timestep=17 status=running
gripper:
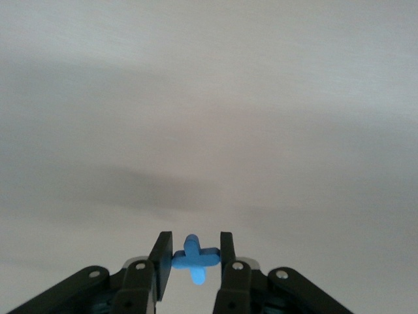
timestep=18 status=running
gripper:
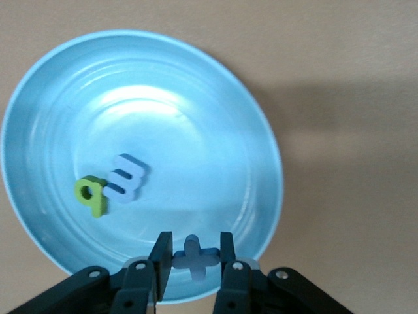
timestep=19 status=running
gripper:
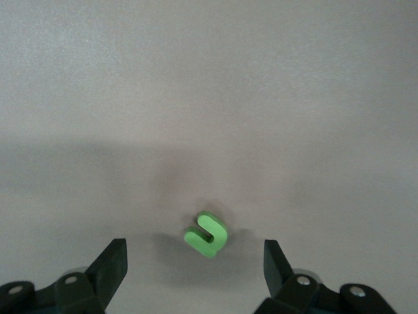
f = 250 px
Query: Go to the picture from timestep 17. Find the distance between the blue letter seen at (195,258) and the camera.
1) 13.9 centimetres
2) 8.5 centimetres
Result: 1) 13.9 centimetres
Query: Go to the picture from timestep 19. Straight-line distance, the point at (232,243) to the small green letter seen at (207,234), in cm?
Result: 1.8 centimetres
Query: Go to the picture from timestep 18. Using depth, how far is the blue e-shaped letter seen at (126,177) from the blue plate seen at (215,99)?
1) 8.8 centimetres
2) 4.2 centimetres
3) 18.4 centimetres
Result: 1) 8.8 centimetres
